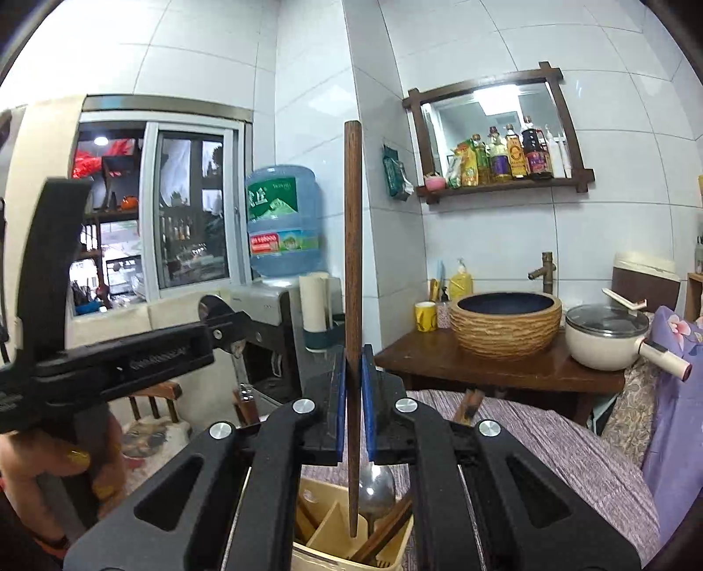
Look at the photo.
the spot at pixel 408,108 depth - 1076 millimeters.
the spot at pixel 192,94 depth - 769 millimeters.
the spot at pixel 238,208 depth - 1039 millimeters.
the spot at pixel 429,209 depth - 1141 millimeters.
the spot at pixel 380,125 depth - 920 millimeters.
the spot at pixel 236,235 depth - 1041 millimeters.
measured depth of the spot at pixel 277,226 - 836 millimeters.
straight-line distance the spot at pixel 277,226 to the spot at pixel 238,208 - 339 millimeters.
